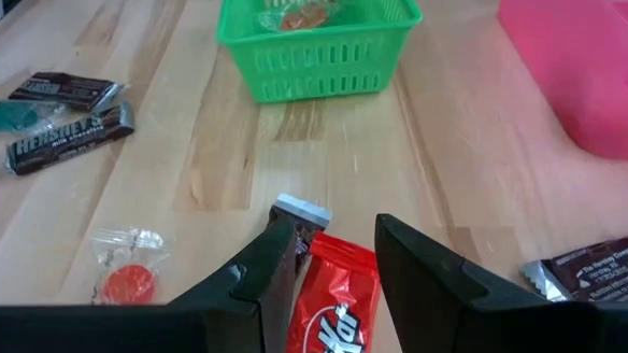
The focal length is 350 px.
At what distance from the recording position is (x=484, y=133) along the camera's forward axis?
0.209 meters

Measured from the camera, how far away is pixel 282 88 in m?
0.221

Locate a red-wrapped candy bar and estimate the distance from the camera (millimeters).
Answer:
[331, 305], 139 millimeters

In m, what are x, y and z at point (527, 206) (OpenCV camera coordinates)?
(0.108, 0.015, 0.177)

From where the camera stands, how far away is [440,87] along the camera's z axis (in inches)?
9.36

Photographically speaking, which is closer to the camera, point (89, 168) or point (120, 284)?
point (120, 284)

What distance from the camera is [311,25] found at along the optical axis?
0.925 feet

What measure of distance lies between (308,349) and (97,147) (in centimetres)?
18.4

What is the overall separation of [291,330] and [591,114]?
7.32 inches

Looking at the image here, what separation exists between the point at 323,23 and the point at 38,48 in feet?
0.829

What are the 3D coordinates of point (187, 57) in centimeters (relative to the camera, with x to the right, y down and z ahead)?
(-10.2, -9.6, 27.9)

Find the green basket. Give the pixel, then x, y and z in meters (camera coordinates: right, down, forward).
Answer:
[317, 31], at (0.002, -0.077, 0.186)

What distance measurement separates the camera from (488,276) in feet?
0.226

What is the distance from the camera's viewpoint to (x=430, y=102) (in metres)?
0.229

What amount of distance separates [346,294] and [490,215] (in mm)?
86

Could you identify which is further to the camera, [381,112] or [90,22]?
[90,22]

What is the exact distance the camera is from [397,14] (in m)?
0.212

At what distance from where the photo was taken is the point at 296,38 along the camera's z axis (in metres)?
0.187

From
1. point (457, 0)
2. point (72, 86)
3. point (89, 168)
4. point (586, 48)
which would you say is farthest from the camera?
point (457, 0)

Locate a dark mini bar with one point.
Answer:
(298, 211)
